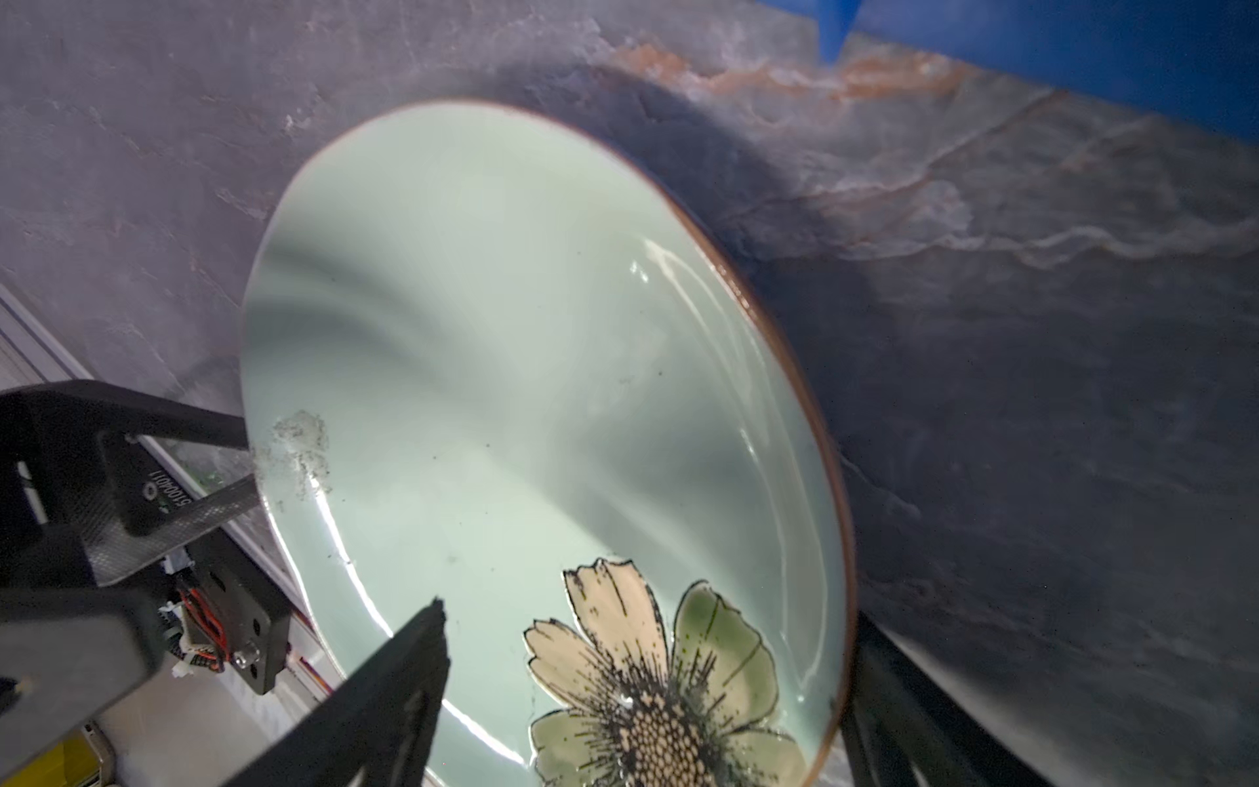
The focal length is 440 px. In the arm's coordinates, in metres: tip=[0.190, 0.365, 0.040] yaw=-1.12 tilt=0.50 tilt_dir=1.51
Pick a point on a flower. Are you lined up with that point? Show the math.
Flower: pixel (661, 719)
Where the gripper would land: (663, 579)
Error right in the image ≈ 0.001 m
Error up in the image ≈ -0.038 m
Image right, in the arm's axes = (cos(yaw), sin(yaw)) = (cos(-1.12), sin(-1.12)) = (0.436, -0.900)
Image up, in the arm's axes = (-sin(yaw), cos(yaw)) = (0.900, 0.436)
Move = error right × image right + error up × image up = 0.001 × (0.436, -0.900) + (-0.038) × (0.900, 0.436) = (-0.034, -0.017) m
Goal = tip + move = (0.190, 0.365) + (-0.034, -0.017) = (0.156, 0.348) m
Distance to move = √((-0.034)² + (-0.017)²) = 0.038 m
Lined up (within 0.02 m)? 0.038 ≥ 0.02, so no
